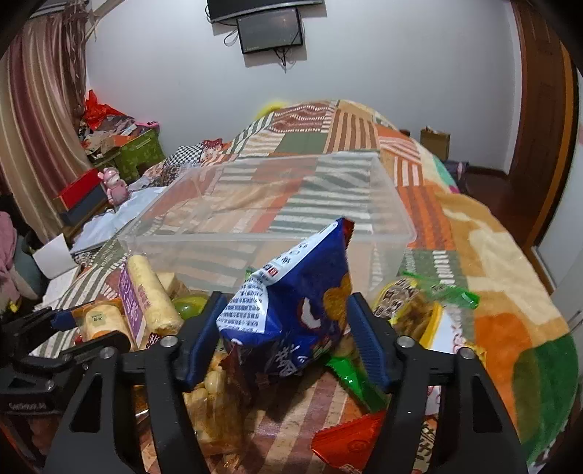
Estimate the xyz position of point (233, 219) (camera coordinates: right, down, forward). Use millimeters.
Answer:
(-80, -24, 307)

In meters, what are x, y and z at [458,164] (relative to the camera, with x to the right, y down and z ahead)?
(1.090, -0.475, 1.122)

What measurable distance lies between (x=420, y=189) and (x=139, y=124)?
79.72 inches

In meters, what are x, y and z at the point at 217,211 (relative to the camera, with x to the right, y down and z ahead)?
(-0.113, -0.040, 0.333)

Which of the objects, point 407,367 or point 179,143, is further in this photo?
point 179,143

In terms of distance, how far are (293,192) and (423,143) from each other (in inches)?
52.16

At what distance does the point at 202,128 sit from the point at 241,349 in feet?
5.964

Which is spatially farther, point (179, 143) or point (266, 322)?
point (179, 143)

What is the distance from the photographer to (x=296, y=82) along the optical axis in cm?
127.4

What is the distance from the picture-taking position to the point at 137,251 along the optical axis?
0.181 meters

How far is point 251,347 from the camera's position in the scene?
82mm

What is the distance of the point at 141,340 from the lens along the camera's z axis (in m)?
0.105

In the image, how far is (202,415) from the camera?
8.5 cm

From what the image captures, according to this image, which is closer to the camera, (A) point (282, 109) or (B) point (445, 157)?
(A) point (282, 109)

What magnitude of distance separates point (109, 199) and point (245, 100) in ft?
3.624

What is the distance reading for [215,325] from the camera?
0.291 ft

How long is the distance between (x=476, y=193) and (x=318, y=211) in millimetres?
1723

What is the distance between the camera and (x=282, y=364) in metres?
0.101

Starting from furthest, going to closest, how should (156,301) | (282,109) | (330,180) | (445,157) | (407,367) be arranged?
(445,157), (282,109), (330,180), (156,301), (407,367)

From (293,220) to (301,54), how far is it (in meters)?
1.450

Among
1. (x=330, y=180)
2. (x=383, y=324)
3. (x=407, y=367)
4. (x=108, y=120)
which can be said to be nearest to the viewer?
(x=407, y=367)

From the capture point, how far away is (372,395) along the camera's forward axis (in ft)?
0.332

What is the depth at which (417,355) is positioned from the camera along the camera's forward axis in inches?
2.48
